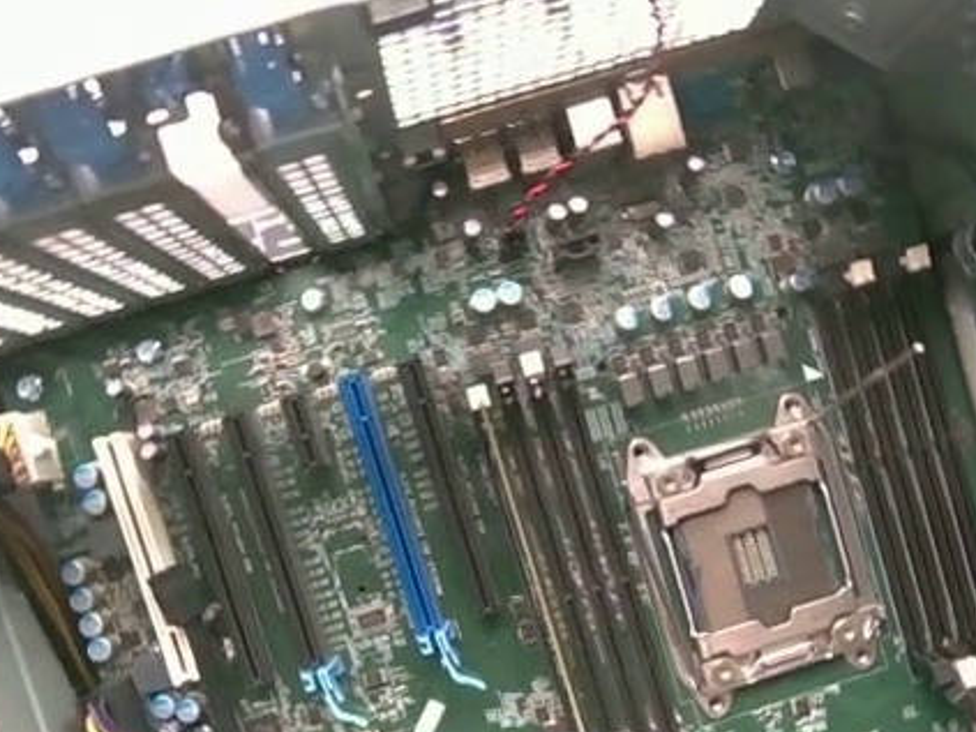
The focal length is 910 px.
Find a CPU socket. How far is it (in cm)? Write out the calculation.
Location: (755, 548)
Edges: (722, 443), (790, 671)
Apparent size = sqrt((790 - 722)^2 + (671 - 443)^2) = 238 px
True size ≈ 8.4 cm
Distance from the camera = focal length * true size / apparent size = 910 * 8.4 / 238 = 32.1 cm
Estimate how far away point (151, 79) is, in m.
0.193
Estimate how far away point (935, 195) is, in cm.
31.4
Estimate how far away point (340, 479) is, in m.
0.315
